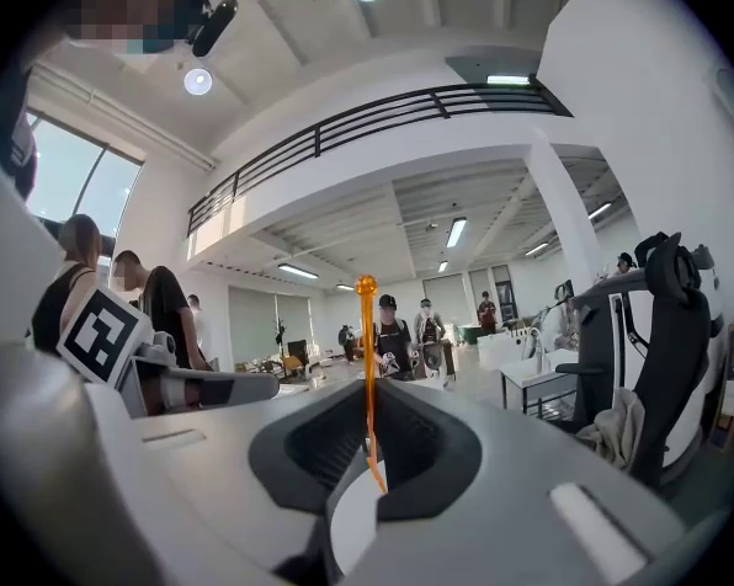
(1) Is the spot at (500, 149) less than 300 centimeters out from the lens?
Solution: Yes.
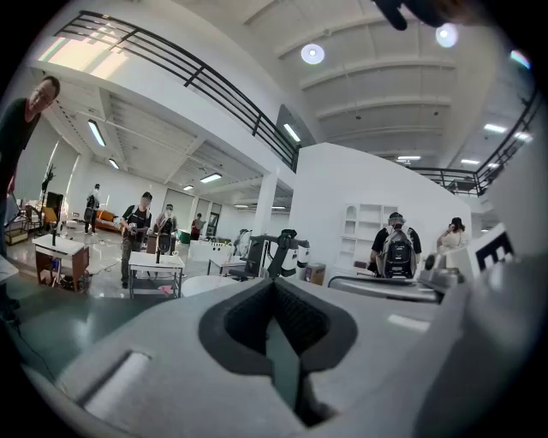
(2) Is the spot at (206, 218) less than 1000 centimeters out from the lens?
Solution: Yes.
